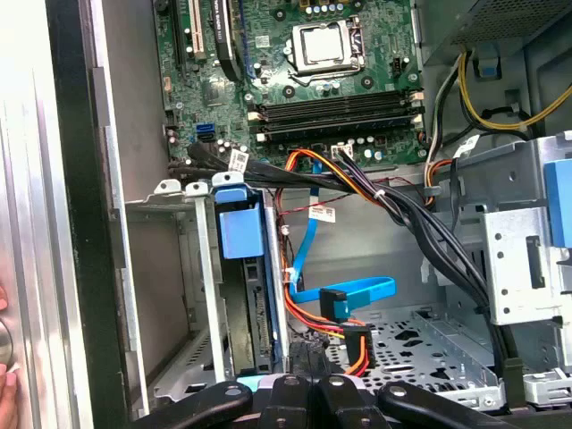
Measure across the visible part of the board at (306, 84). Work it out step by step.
Actual size ≈ 24.4 cm
Endpoints: (163, 84), (421, 84)
Size in the image = 421 − 163 = 258 px
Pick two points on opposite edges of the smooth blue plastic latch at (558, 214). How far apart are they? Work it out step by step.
Actual size ≈ 4.5 cm
Endpoints: (558, 161), (558, 247)
Size in the image = 247 − 161 = 86 px
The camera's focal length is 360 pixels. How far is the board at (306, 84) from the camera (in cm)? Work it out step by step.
Distance = focal length × actual size ÷ size in the image = 360 × 24.4 ÷ 258 = 34.0 cm
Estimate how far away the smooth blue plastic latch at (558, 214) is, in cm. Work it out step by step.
Distance = focal length × actual size ÷ size in the image = 360 × 4.5 ÷ 86 = 18.8 cm
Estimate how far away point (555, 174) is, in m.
0.180
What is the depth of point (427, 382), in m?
0.216
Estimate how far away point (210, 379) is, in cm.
21.8
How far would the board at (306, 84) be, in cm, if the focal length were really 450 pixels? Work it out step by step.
Distance = focal length × actual size ÷ size in the image = 450 × 24.4 ÷ 258 = 42.6 cm
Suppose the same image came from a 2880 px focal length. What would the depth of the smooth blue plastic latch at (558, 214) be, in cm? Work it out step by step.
Distance = focal length × actual size ÷ size in the image = 2880 × 4.5 ÷ 86 = 150.7 cm
